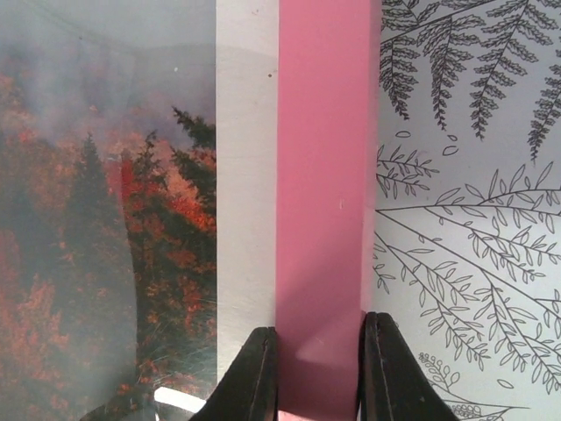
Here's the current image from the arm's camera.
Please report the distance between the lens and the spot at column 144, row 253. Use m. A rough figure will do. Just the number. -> 0.16
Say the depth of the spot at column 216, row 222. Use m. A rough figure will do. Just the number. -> 0.14
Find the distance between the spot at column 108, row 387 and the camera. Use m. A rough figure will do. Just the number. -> 0.17
